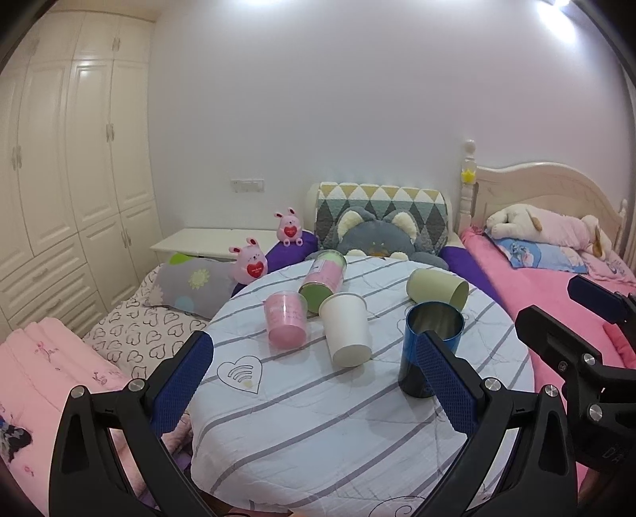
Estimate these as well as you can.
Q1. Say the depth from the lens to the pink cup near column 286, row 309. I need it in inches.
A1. 13.7 inches.

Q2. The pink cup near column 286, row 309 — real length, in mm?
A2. 86 millimetres.

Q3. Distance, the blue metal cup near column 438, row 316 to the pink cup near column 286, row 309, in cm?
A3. 20.8 centimetres.

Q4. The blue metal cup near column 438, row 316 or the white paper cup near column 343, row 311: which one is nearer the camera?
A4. The blue metal cup.

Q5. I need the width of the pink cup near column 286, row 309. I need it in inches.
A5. 2.3 inches.

